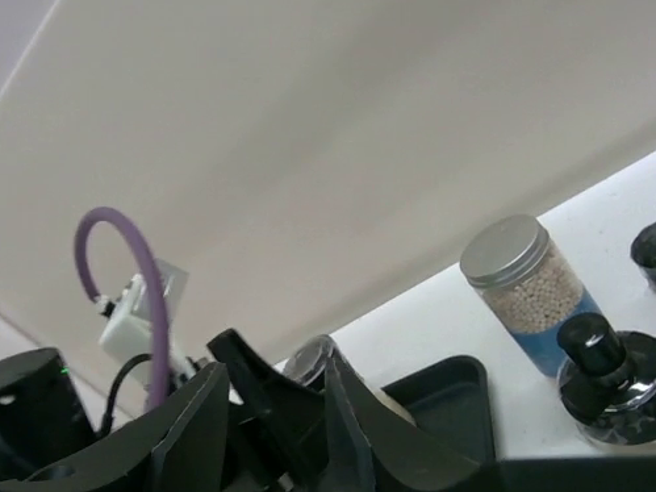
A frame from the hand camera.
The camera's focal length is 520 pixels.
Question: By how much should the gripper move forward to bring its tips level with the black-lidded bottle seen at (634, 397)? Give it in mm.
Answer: About 40 millimeters, forward only.

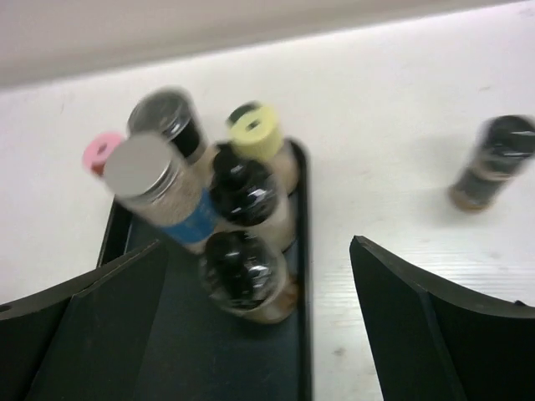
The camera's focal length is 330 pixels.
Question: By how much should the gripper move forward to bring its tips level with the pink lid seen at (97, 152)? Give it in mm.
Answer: About 167 millimeters, forward only.

